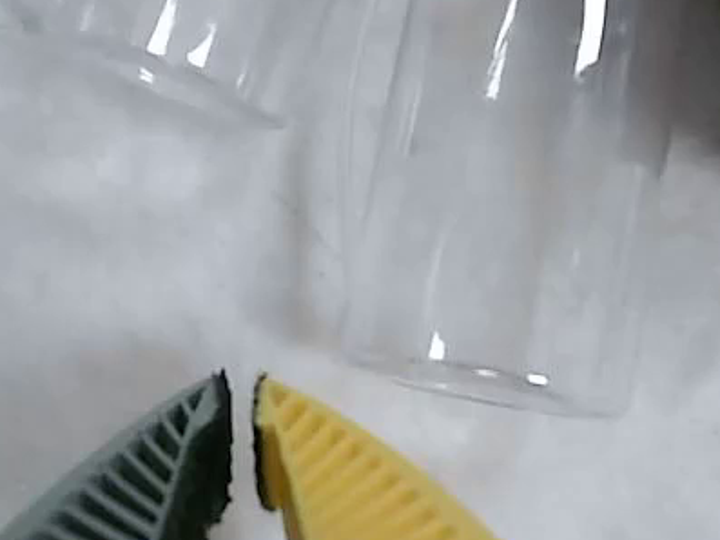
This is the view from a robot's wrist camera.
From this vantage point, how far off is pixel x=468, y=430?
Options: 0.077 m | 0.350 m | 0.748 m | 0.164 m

0.164 m

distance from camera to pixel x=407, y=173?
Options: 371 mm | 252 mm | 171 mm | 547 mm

171 mm

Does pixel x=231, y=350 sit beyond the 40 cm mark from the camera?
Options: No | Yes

No

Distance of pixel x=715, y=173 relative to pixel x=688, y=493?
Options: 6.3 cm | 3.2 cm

6.3 cm

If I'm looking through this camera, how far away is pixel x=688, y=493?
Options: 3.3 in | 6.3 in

6.3 in

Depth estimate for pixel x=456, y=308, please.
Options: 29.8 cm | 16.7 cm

16.7 cm

